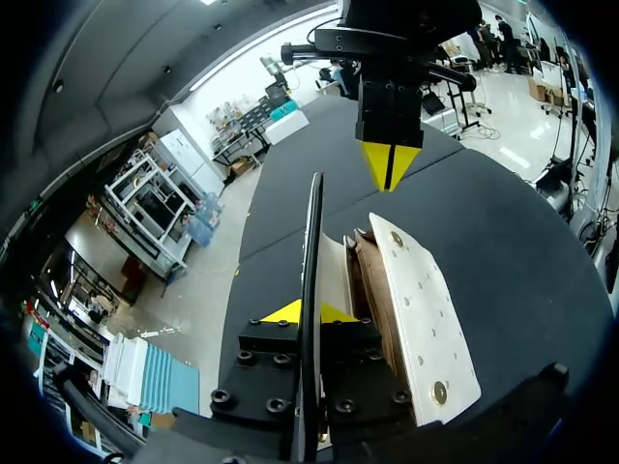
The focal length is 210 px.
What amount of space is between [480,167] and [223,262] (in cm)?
257.4

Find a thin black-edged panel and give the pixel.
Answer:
[311, 243]

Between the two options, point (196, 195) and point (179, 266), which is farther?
point (196, 195)

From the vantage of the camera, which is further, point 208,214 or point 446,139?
point 208,214

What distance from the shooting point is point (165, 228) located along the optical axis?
289.8 centimetres

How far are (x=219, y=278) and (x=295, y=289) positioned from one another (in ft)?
6.928

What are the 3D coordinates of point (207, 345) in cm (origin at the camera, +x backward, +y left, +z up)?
(-150.2, 94.1, -106.8)

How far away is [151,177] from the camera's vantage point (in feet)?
9.815

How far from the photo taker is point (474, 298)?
19.5 centimetres

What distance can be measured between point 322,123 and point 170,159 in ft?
13.552

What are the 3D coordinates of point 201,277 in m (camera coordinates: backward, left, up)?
(-2.407, 1.432, -0.638)

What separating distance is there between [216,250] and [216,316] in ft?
3.997

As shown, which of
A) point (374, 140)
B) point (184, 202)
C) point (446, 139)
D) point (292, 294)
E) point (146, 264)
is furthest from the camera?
point (184, 202)

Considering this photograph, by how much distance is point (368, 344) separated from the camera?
73mm

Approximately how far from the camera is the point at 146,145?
10.527 feet

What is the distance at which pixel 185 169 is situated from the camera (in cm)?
387.8

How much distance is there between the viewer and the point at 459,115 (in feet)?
5.816

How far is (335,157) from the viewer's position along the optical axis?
27.03 inches
